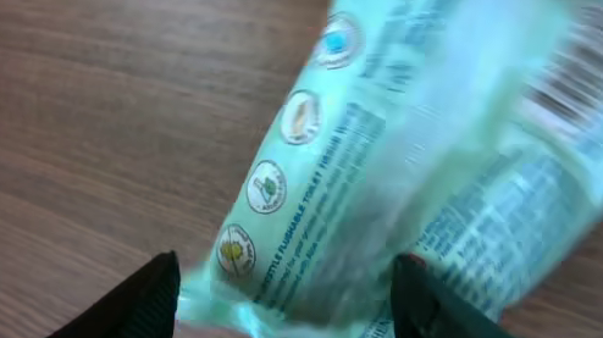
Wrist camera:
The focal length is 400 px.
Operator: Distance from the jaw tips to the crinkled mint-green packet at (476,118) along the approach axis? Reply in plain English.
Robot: 0.4 in.
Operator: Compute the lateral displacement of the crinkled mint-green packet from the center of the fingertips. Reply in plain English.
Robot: Should be 1.7 in to the right.
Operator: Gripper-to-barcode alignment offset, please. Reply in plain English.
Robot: Move the gripper 2.5 in to the right and 1.8 in up.
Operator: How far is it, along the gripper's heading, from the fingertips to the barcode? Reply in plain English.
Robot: 0.3 in ahead.
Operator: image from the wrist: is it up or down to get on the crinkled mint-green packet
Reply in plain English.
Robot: Up, in the camera frame.
